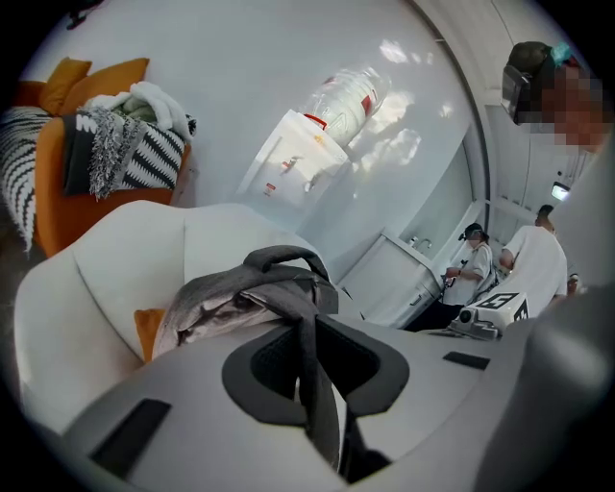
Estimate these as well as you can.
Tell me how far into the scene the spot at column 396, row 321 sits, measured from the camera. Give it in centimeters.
Roughly 110.3 cm from the viewpoint.
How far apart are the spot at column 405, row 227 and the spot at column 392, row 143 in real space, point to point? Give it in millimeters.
Looks like 736 mm.
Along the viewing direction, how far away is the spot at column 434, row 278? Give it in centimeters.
I'd say 83.6 cm.
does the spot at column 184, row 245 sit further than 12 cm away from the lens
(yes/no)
yes
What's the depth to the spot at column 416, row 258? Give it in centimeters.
I'd say 82.5 cm.
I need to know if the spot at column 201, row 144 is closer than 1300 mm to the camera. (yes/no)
yes
